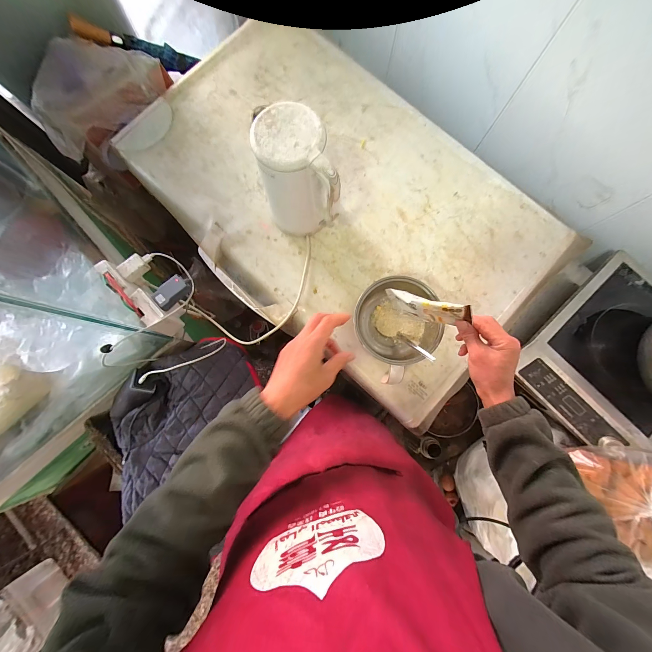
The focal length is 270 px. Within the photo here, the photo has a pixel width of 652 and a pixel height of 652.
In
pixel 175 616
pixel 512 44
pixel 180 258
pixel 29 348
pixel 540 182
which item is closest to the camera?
pixel 175 616

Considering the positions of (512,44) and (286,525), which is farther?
(512,44)

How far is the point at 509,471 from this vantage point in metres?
0.391

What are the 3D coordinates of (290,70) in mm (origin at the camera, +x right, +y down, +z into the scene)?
(-102, -736, 788)

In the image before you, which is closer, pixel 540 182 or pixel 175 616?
pixel 175 616

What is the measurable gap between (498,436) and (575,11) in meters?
0.806

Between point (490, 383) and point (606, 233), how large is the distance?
0.687m

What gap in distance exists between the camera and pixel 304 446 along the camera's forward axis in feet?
1.723

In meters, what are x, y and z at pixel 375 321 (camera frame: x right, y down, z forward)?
(0.112, -0.009, 0.617)

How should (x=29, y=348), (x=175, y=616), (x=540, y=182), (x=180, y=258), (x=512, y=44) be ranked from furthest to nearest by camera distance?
(x=180, y=258)
(x=540, y=182)
(x=512, y=44)
(x=29, y=348)
(x=175, y=616)

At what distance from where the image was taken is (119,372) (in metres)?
0.602

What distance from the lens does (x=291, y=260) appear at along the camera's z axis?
691 mm

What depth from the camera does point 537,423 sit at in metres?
0.380

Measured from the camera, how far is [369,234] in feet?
2.287

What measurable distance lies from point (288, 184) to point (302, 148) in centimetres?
6.8

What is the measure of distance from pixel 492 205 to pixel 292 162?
54.5 cm

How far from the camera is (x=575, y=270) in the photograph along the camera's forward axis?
0.789m

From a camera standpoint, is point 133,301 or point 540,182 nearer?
point 133,301

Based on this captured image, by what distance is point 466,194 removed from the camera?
0.716 meters

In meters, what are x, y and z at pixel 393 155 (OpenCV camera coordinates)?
(0.179, -0.454, 0.729)

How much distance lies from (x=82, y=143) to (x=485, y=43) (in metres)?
1.110

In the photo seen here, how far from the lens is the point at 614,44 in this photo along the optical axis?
0.515m

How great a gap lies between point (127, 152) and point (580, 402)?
1331 millimetres
